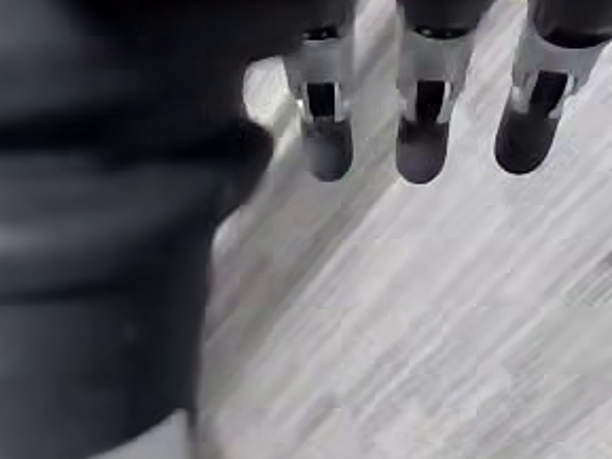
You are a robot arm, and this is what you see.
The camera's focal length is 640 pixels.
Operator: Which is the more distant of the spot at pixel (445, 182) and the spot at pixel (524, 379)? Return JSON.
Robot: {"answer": "spot at pixel (445, 182)"}
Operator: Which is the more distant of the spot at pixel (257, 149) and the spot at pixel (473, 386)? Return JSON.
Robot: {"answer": "spot at pixel (473, 386)"}
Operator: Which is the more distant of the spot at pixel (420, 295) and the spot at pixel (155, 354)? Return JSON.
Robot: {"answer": "spot at pixel (420, 295)"}
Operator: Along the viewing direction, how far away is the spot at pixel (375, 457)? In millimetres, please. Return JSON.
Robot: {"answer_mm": 699}
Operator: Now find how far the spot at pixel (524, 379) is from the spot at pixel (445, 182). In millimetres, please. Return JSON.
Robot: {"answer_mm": 237}
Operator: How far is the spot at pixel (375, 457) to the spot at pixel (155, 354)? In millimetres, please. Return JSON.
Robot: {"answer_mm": 690}
